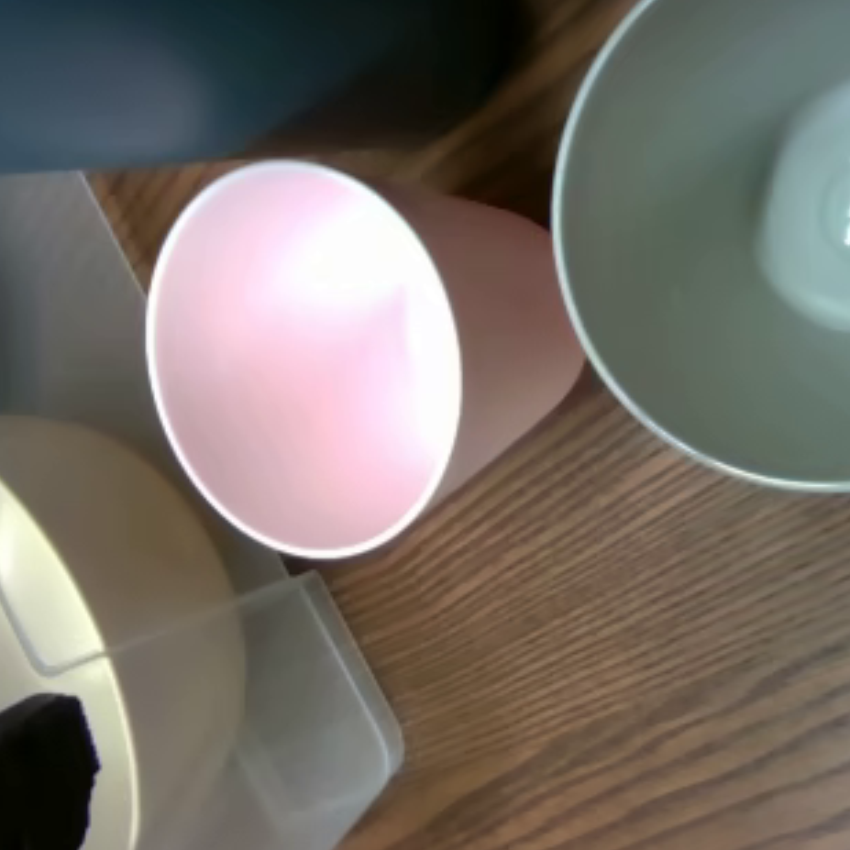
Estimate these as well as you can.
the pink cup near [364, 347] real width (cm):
8
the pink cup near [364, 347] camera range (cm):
22
